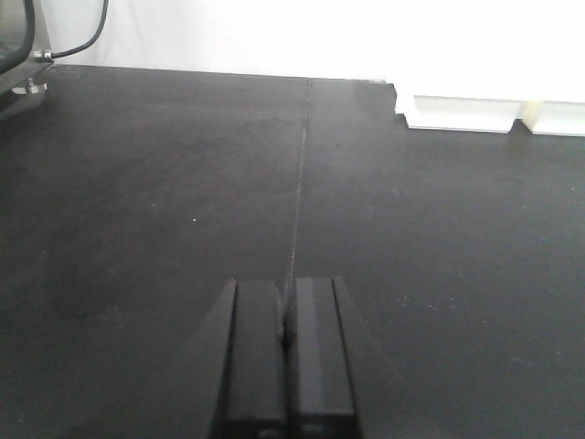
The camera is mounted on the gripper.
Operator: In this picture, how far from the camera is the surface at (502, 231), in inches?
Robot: 16.1 in
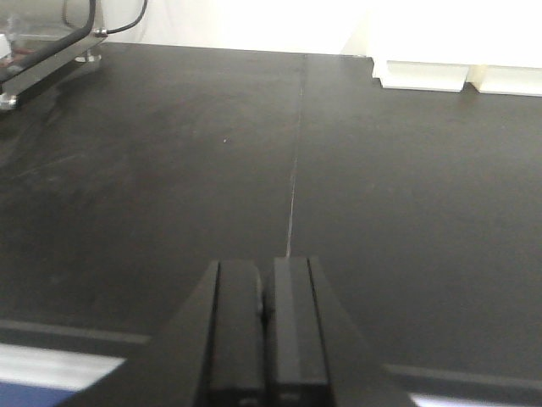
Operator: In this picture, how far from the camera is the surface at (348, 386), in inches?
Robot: 2.6 in
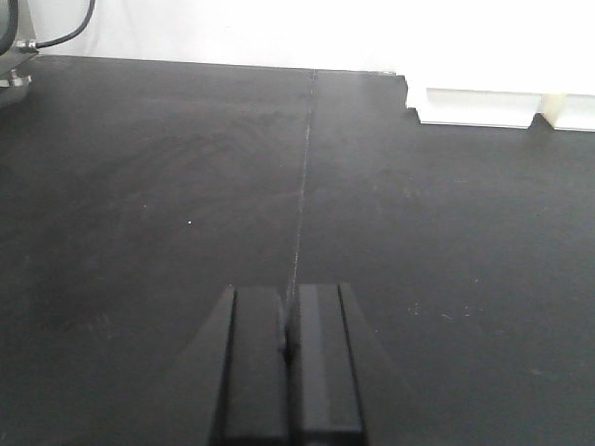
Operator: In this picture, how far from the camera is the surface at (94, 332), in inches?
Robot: 12.2 in
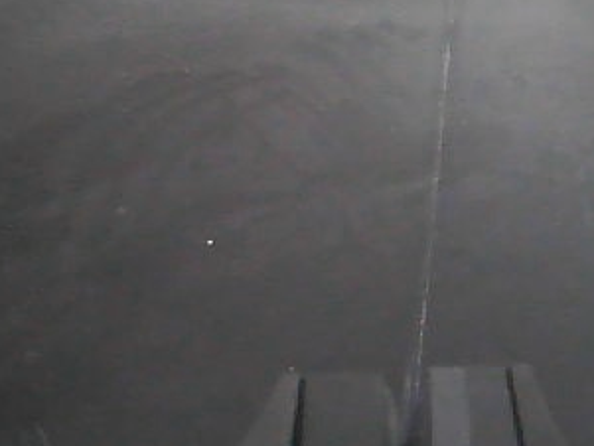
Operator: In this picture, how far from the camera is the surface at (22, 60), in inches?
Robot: 22.6 in
